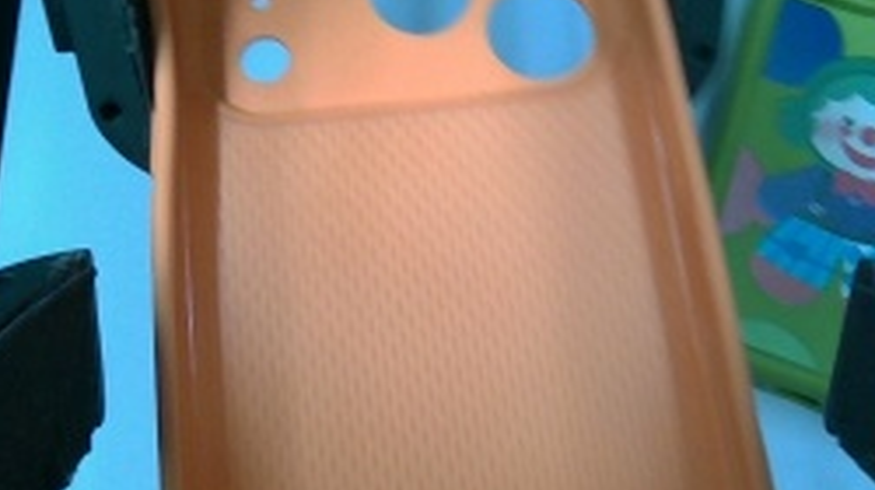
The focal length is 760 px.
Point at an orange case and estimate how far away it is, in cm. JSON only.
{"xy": [463, 456], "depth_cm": 8.8}
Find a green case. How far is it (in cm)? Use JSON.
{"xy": [869, 124], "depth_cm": 20.1}
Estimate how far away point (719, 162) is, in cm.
19.8
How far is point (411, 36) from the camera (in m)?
0.10
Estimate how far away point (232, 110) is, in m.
0.10
